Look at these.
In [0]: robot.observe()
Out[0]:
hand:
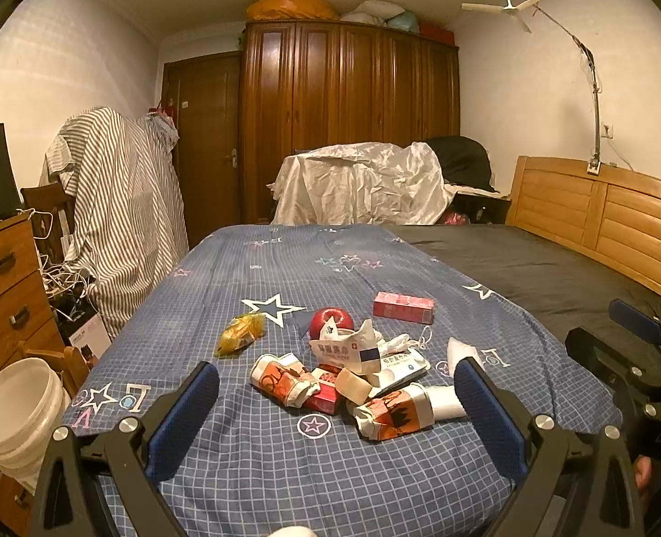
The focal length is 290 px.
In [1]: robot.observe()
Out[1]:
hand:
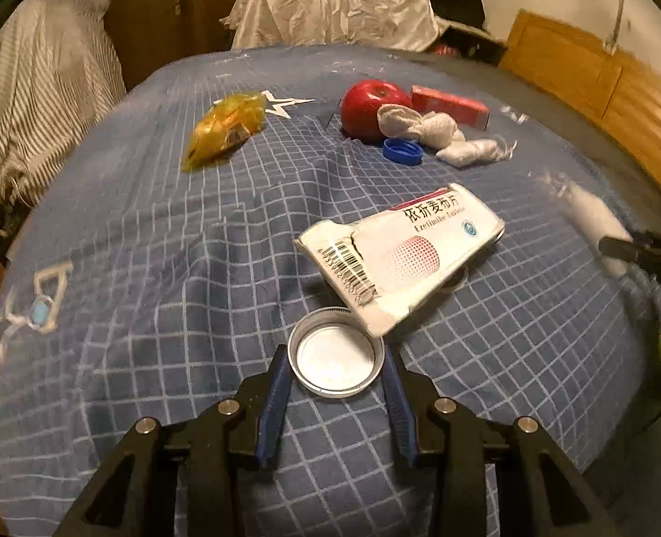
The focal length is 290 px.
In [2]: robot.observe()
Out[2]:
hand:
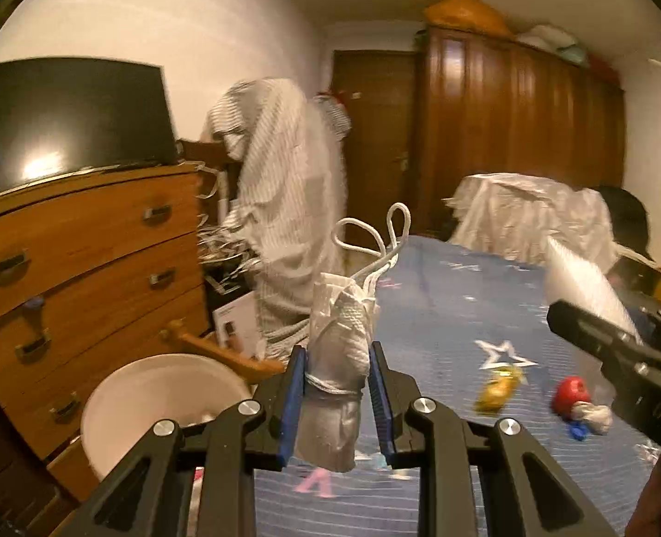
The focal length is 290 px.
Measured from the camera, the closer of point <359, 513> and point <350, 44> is point <359, 513>.
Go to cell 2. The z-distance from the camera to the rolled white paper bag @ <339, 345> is 10 centimetres.
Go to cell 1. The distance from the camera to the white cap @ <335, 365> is 11 centimetres.
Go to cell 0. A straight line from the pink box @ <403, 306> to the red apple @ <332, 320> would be 20 centimetres long.
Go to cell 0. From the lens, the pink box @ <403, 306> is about 57 centimetres away.
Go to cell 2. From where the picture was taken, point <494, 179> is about 136 centimetres away.
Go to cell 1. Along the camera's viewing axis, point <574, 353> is 12 centimetres out.
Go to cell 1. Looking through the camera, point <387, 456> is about 9 centimetres away.
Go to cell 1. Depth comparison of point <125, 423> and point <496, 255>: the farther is point <496, 255>.
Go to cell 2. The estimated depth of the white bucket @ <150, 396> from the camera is 34 centimetres.
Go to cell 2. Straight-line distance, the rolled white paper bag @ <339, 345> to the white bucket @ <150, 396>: 40 centimetres.
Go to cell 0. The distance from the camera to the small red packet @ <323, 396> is 32 centimetres.
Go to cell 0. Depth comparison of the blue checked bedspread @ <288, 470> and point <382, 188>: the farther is point <382, 188>.
